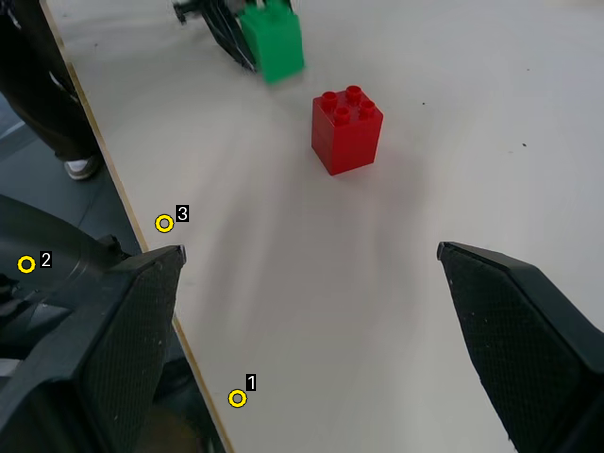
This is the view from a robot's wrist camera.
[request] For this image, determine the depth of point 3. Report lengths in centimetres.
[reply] 21.2 cm.
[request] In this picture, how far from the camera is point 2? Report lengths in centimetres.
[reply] 41.0 cm.
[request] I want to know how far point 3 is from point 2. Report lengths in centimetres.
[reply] 30.1 cm.
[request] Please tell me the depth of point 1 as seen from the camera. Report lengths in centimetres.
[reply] 15.6 cm.
